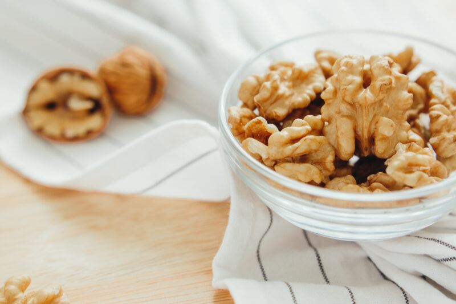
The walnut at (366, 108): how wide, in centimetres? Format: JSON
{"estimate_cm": 2.7}
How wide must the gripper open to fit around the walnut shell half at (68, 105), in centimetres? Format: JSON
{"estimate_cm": 3.1}
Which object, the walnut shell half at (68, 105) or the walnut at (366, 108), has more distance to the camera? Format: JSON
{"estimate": "walnut shell half"}
